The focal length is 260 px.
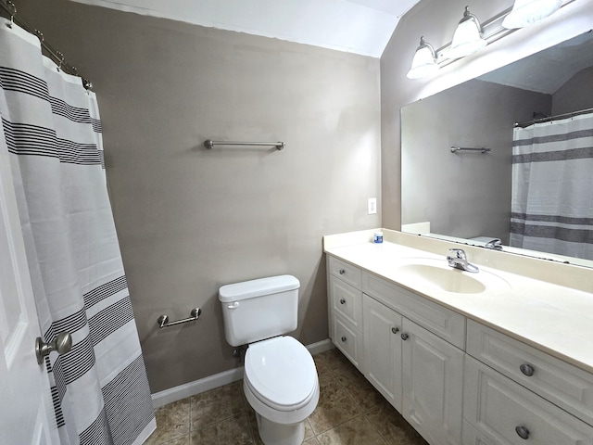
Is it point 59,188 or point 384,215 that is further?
point 384,215

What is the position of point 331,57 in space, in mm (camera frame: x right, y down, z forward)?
(234, -1106, 1720)

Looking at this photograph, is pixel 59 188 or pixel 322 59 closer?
pixel 59 188

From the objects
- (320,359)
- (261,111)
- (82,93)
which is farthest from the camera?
(320,359)

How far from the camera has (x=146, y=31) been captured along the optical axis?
1.32 metres

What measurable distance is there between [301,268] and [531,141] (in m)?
1.40

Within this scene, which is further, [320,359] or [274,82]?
[320,359]

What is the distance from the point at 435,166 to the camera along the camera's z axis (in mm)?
1648

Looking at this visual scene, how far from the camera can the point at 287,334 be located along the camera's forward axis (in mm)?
1867

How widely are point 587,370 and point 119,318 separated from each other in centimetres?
170

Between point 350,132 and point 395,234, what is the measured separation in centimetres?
82

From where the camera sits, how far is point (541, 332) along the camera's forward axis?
0.76 metres

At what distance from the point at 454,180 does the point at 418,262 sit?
0.56 metres

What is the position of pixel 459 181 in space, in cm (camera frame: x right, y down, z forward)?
(97, -25, 153)

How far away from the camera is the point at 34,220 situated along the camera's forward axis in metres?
0.82

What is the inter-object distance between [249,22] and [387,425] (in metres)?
2.35

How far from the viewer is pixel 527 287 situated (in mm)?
1075

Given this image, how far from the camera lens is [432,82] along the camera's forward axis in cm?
155

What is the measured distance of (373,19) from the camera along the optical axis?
1656 mm

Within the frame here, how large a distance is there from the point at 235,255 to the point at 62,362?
0.88 metres

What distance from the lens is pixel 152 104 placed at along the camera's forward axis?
4.46ft

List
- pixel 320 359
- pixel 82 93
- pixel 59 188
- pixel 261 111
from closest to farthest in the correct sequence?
pixel 59 188 → pixel 82 93 → pixel 261 111 → pixel 320 359

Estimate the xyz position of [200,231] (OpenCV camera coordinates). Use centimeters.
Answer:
(-57, 5, 152)
